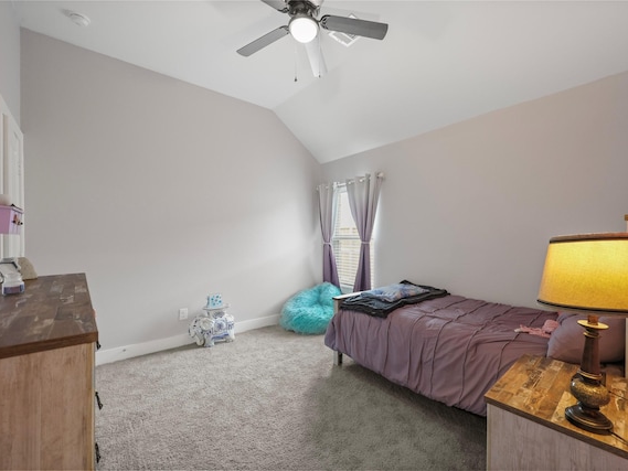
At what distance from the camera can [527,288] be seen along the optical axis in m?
2.43

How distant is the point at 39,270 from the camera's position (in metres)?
2.67

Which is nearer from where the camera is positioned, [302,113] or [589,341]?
[589,341]

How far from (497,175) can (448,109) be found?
31.8 inches

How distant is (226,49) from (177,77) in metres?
0.87

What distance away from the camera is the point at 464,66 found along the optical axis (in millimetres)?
2390

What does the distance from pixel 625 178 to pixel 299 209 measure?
3405mm

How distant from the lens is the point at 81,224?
287 cm

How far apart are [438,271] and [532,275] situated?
874mm

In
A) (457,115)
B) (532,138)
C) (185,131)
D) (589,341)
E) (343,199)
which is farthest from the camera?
(343,199)

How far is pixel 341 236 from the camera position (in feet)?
14.1

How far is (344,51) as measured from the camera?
8.89ft

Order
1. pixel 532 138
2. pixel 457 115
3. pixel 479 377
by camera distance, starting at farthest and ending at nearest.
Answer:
pixel 457 115 → pixel 532 138 → pixel 479 377

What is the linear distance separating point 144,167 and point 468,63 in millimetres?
3252

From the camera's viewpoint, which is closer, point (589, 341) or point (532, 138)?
point (589, 341)

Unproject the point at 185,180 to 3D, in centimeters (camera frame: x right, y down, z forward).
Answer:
(-145, -63, 341)

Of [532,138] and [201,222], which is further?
[201,222]

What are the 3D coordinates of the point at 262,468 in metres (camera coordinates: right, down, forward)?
(-0.28, 1.27, 1.60)

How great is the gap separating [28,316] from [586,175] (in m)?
3.27

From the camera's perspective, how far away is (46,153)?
107 inches

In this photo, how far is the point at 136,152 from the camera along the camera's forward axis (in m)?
3.13

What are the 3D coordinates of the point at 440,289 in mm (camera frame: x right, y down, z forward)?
(1359, 575, 3035)

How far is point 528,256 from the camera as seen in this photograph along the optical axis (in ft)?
7.93
